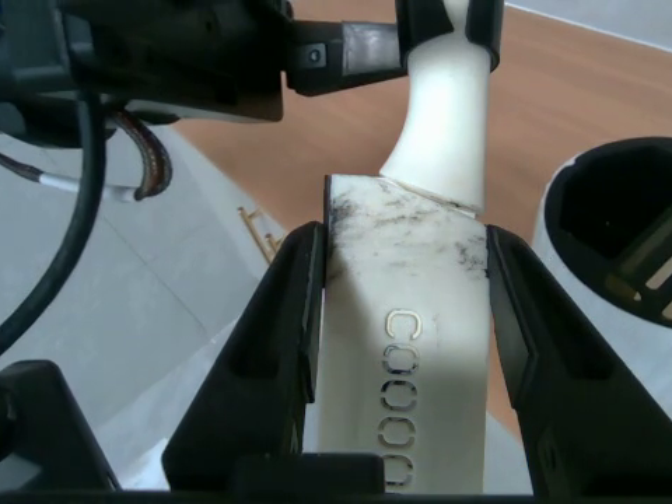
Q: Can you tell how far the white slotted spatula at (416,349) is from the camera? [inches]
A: 5
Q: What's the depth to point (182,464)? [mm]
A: 70
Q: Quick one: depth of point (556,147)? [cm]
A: 59
